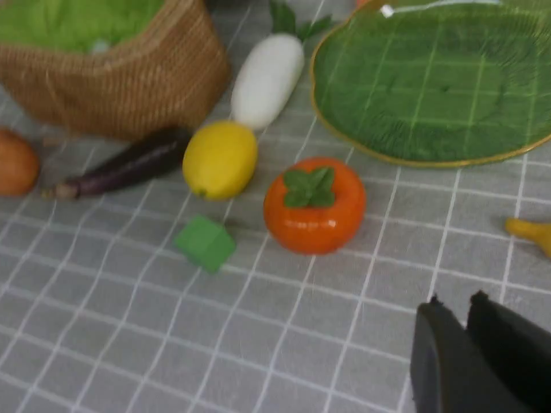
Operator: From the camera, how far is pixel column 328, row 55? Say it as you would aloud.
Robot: twenty-one inches
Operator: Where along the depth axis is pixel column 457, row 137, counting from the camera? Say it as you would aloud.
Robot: nineteen inches
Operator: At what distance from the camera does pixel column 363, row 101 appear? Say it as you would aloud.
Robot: twenty-one inches
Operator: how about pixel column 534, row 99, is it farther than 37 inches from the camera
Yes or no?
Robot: no
